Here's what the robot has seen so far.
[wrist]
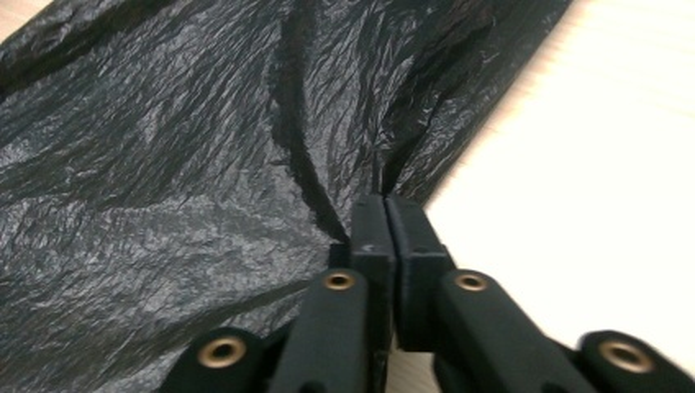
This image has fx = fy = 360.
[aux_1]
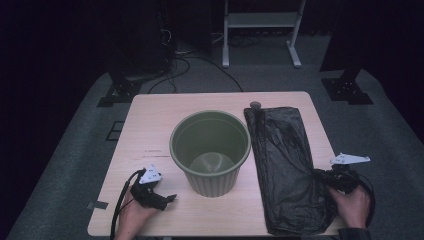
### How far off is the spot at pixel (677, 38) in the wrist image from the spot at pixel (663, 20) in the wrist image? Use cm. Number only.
1.2

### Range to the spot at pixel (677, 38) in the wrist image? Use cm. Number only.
15.8

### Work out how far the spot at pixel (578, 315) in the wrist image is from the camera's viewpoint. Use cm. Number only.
12.3

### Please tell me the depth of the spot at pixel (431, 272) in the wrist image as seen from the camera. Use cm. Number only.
7.6

